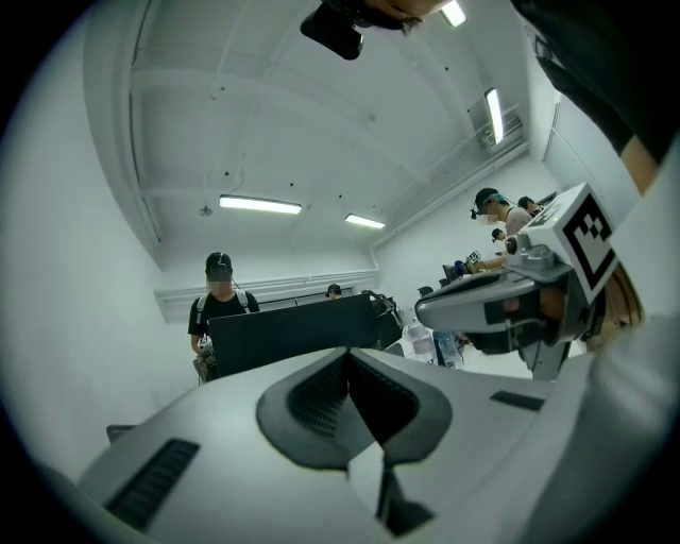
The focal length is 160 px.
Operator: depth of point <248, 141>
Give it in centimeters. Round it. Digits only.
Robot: 162
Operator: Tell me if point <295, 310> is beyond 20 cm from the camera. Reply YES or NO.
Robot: YES
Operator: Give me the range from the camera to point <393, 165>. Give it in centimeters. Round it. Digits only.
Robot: 276
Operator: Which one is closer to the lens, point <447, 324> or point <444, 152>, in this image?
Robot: point <447, 324>
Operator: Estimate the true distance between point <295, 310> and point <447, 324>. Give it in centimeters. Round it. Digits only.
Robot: 43
